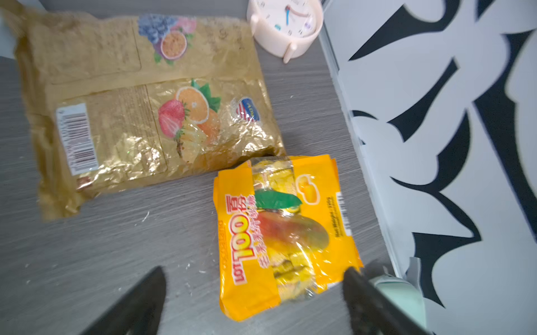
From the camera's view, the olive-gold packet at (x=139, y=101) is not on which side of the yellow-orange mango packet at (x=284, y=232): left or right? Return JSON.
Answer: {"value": "right"}
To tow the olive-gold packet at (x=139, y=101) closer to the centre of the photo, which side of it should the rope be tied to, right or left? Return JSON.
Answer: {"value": "right"}
